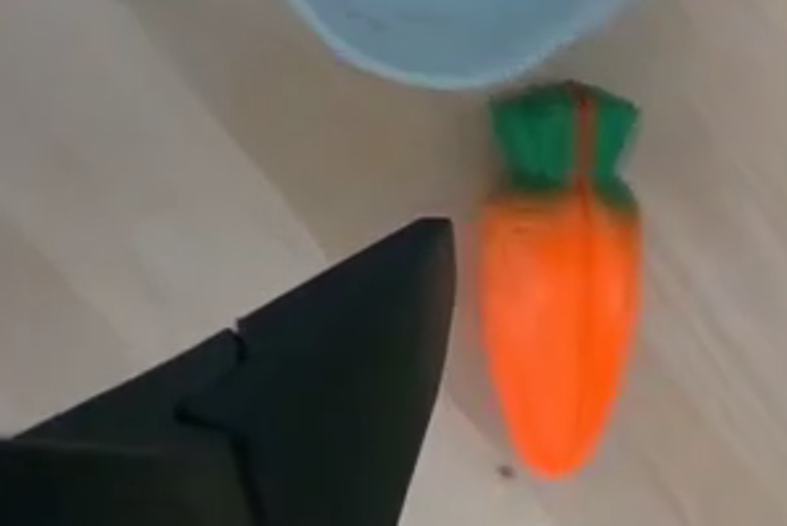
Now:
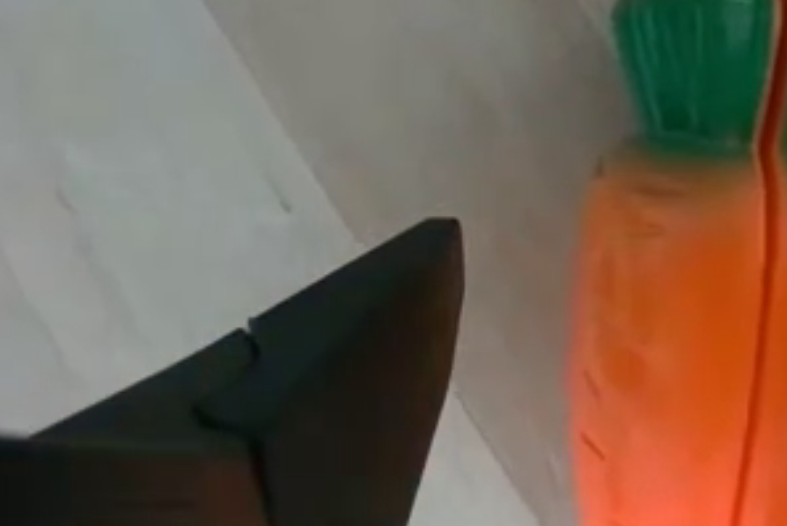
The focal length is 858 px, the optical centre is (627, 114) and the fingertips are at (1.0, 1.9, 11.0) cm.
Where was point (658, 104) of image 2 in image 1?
[519, 165]
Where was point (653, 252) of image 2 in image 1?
[525, 242]
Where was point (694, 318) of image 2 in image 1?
[550, 272]
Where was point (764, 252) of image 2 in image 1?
[584, 235]
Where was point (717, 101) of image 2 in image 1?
[551, 161]
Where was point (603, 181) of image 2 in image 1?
[492, 206]
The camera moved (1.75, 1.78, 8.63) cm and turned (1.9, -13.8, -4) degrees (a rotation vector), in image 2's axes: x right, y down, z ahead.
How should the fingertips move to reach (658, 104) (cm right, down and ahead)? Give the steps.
Same point in image 1: (519, 165)
Lens distortion: small
Without the rotation = (519, 165) rotated by (-1.9, 13.8, 4) degrees = (722, 193)
Parallax in y = 193 - 104 = 89 px
Pixels from centre = 193 - 114 = 79 px
Depth = (focal length × move down - pixels from centre × move ahead) / parallax = (858 × 1.78 - 79 × 8.63) / 89 = (1527.24 - 681.77) / 89 = 845.47 / 89 = 9.5 cm
Right of the camera = (x - centre x) × depth / focal length = (658 - 627) × 9.5 / 858 = 0.3 cm
Down from the camera = (y - centre y) × depth / focal length = (104 - 114) × 9.5 / 858 = -0.1 cm
From the fingertips = (right, down, depth) - fingertips = (0.3, -0.1, 9.5) - (1.0, 1.9, 11.0) = (-0.7, -2.0, -1.5) cm
Would closing now pinch that exact spot? no
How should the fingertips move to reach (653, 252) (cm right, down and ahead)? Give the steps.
Same point in image 1: (525, 242)
Lens distortion: small
Without the rotation = (525, 242) rotated by (-1.9, 13.8, 4) degrees = (723, 271)
Parallax in x = 723 - 653 = 70 px
Pixels from centre = 723 - 627 = 96 px
Depth = (focal length × move right - pixels from centre × move ahead) / parallax = (858 × 1.75 - 96 × 8.63) / 70 = (1501.5 - 828.48) / 70 = 673.02 / 70 = 9.6 cm
Right of the camera = (x - centre x) × depth / focal length = (653 - 627) × 9.6 / 858 = 0.3 cm
Down from the camera = (y - centre y) × depth / focal length = (252 - 114) × 9.6 / 858 = 1.5 cm
From the fingertips = (right, down, depth) - fingertips = (0.3, 1.5, 9.6) - (1.0, 1.9, 11.0) = (-0.7, -0.4, -1.4) cm
Would closing now pinch that exact spot? yes
